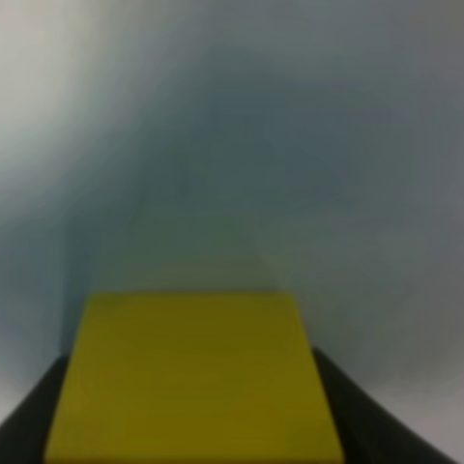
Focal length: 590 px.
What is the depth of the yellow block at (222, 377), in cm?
9.3
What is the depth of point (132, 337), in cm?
10.0
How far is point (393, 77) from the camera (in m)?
0.10
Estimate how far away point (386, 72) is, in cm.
9.9
